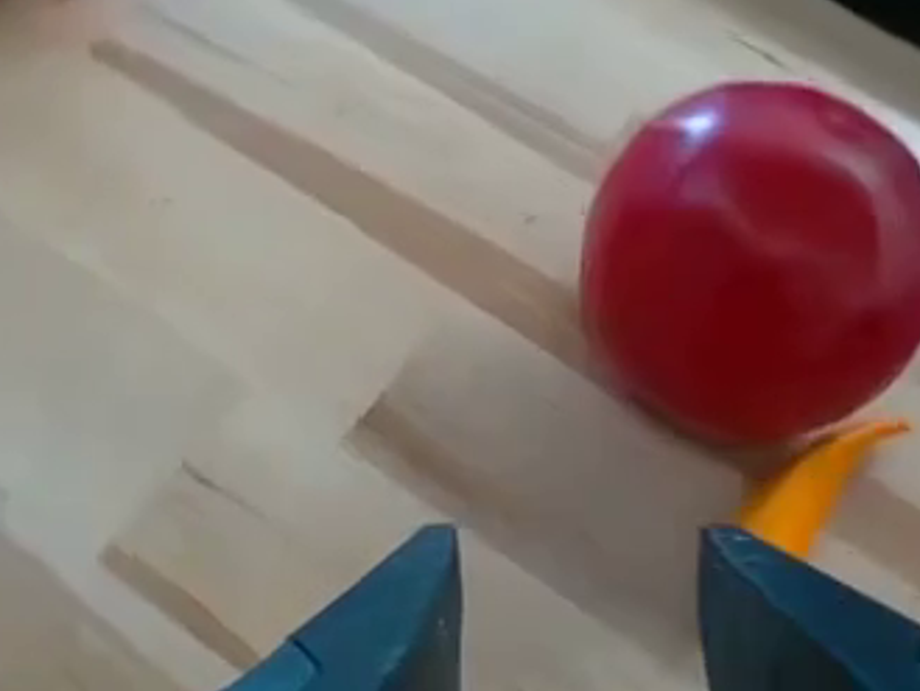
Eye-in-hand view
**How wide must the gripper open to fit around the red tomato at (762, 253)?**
Just about 6.5 cm.

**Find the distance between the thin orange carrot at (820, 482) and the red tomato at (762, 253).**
Approximately 5.7 cm.

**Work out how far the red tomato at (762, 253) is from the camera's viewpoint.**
About 15.3 cm.

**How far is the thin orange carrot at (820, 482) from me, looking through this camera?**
Close to 18.6 cm.

